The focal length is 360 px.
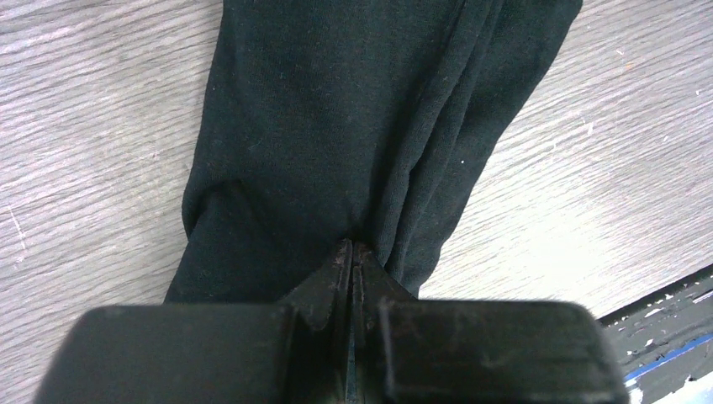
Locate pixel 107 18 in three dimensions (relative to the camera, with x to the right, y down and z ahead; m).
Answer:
(-0.071, -0.053, 0.102)

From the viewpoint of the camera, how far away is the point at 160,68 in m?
0.11

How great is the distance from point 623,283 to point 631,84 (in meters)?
0.12

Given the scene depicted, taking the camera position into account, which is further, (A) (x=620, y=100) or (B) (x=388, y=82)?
(A) (x=620, y=100)

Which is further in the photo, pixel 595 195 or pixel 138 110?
pixel 595 195

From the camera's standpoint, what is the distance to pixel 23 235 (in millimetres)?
118

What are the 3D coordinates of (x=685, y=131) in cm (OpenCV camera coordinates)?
(16.6, -3.7, 18.1)

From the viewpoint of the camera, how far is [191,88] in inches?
4.53

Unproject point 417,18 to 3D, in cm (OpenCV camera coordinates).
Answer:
(2.1, -6.2, 12.1)

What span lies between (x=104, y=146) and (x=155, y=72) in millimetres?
29

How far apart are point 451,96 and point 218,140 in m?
0.09

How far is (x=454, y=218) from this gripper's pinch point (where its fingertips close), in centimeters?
4.7

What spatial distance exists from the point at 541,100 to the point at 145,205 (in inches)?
6.26

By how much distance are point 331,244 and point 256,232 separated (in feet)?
0.10

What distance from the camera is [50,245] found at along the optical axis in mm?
122

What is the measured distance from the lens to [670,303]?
9.36 inches

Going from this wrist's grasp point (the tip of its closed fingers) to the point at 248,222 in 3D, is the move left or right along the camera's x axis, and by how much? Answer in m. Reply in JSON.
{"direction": "left", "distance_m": 0.037}

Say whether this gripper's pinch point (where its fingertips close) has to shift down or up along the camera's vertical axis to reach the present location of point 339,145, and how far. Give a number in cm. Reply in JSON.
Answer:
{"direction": "up", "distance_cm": 3.9}

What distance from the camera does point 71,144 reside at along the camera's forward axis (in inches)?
4.41

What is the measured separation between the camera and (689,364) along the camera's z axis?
27.0 centimetres

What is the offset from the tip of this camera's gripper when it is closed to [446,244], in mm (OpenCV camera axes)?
(44, 1, 19)

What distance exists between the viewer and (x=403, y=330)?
0.03 m

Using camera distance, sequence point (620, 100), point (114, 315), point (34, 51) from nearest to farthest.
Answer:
point (114, 315), point (34, 51), point (620, 100)

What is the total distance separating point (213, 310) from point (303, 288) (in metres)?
0.06

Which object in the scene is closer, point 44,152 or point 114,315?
point 114,315

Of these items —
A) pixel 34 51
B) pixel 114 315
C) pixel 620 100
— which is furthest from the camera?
pixel 620 100

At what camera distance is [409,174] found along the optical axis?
0.470 ft
